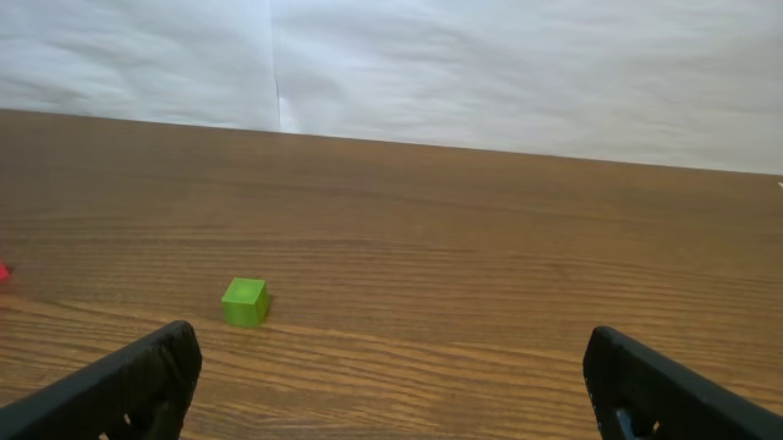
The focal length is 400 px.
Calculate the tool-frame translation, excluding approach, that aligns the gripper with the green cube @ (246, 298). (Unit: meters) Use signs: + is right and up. -0.114, -0.124
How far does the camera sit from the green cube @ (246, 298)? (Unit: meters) 0.310
